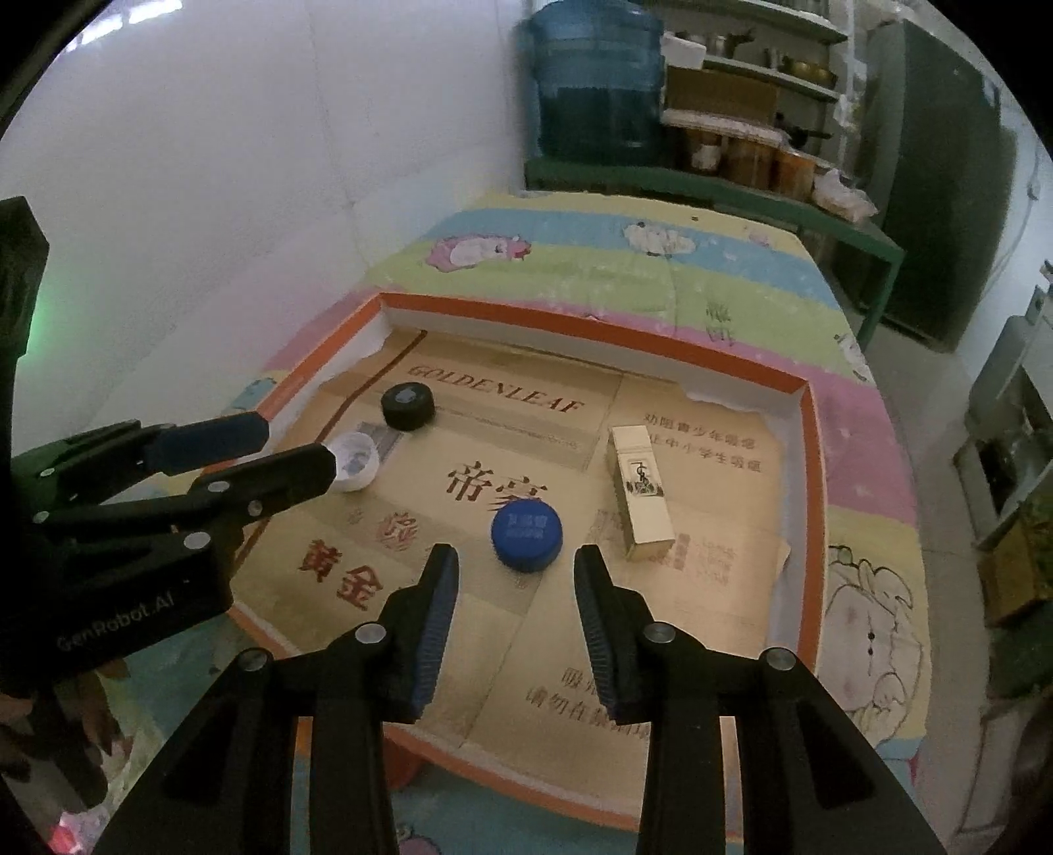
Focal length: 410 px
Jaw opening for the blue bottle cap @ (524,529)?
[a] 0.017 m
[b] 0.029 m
b
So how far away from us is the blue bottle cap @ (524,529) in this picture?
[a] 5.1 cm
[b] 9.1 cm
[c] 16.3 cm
c
